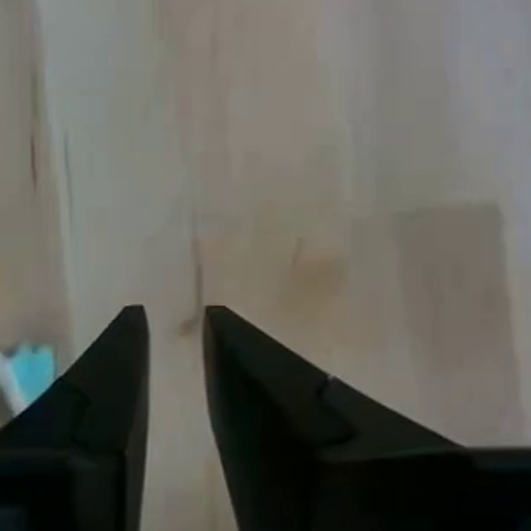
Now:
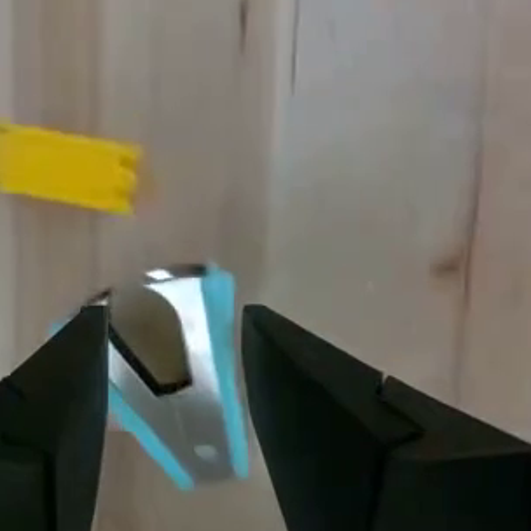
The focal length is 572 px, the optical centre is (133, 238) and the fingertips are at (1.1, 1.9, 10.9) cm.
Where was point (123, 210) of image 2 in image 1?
out of view
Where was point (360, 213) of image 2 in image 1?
[127, 299]
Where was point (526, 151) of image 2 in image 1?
[224, 245]
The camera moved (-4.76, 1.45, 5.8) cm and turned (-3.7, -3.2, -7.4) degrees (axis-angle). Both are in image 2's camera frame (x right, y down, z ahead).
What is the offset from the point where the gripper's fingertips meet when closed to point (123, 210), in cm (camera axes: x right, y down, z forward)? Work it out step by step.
Match in image 1: out of view, so can't triangulate
Depth by eye ≈ 14.6 cm
Right of the camera = (x - centre x) × depth / focal length = (123 - 133) × 14.6 / 572 = -0.3 cm
Down from the camera = (y - centre y) × depth / focal length = (210 - 238) × 14.6 / 572 = -0.7 cm
From the fingertips = (right, down, depth) - fingertips = (-0.3, -0.7, 14.6) - (1.1, 1.9, 10.9) = (-1.4, -2.6, 3.7) cm
Between the fingers? no
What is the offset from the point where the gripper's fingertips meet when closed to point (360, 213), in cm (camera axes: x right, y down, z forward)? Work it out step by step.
Match in image 1: (127, 299)
Lens distortion: small
Corrected for the turn = (127, 299) rotated by (3.7, 3.2, 7.4) degrees = (153, 263)
Parallax in x = 153 - 360 = -207 px
Pixels from centre = 153 - 133 = 20 px
Depth = (focal length × move right - pixels from centre × move ahead) / parallax = (572 × (-4.76) - 20 × 5.8) / (-207) = (-2722.72 - 116) / (-207) = -2838.72 / (-207) = 13.7 cm
Right of the camera = (x - centre x) × depth / focal length = (360 - 133) × 13.7 / 572 = 5.4 cm
Down from the camera = (y - centre y) × depth / focal length = (213 - 238) × 13.7 / 572 = -0.6 cm
From the fingertips = (right, down, depth) - fingertips = (5.4, -0.6, 13.7) - (1.1, 1.9, 10.9) = (4.3, -2.5, 2.8) cm
Between the fingers? no
